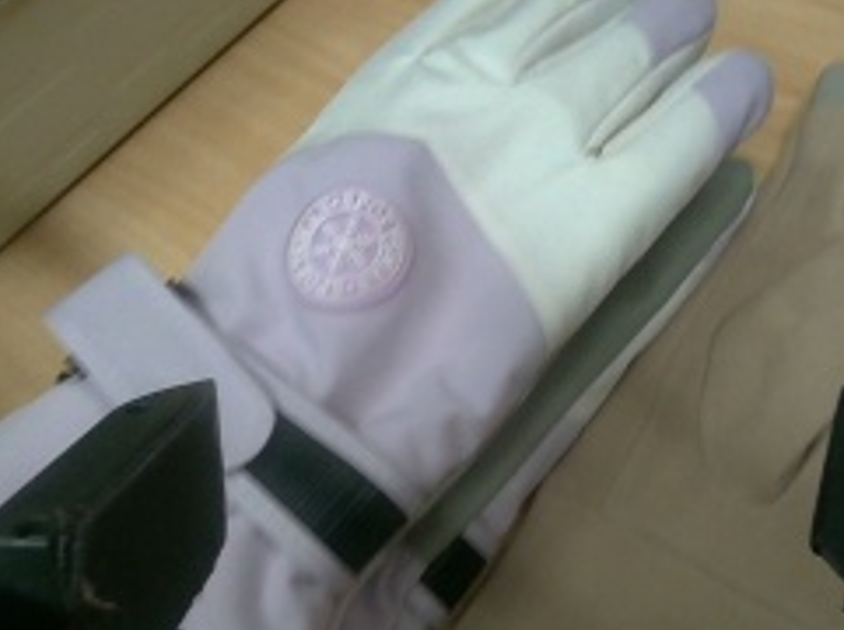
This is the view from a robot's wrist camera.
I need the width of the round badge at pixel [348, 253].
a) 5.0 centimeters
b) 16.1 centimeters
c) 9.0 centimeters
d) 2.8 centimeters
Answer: d
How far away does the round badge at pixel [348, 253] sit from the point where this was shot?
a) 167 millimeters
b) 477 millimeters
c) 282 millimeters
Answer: a
